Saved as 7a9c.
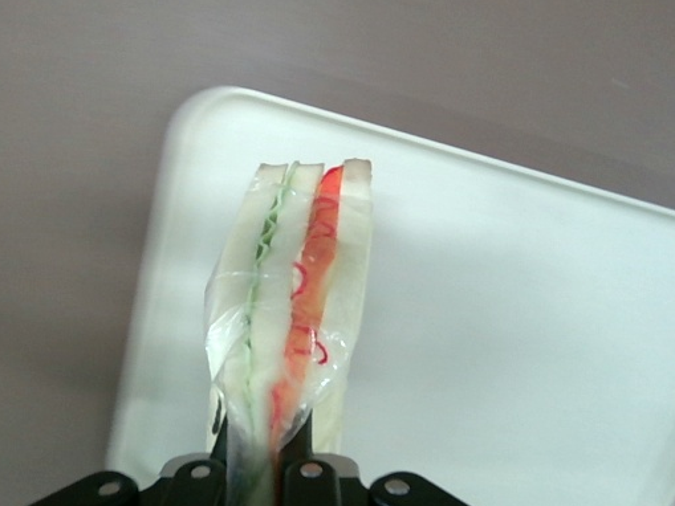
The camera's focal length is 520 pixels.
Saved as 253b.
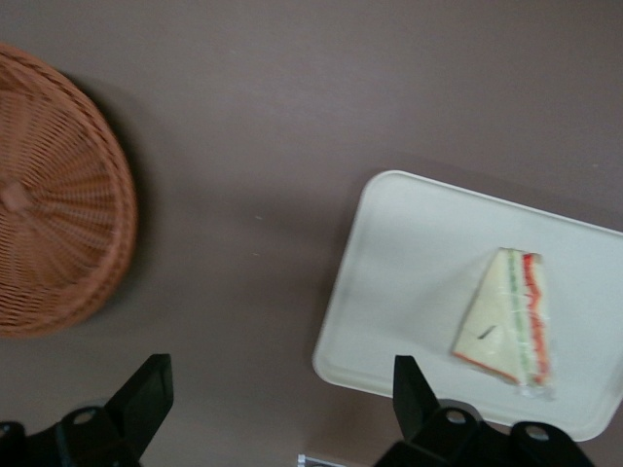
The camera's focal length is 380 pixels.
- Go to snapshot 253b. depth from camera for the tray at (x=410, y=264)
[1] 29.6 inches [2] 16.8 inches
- [2] 16.8 inches
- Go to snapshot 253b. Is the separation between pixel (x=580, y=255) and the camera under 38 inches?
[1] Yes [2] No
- [1] Yes
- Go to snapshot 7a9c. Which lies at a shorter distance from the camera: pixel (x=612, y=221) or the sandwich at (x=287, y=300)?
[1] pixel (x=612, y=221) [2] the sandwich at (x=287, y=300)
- [2] the sandwich at (x=287, y=300)
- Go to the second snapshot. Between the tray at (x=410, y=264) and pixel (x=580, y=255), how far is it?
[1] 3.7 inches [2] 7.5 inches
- [2] 7.5 inches
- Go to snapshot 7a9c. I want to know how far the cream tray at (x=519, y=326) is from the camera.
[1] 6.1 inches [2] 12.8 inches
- [2] 12.8 inches
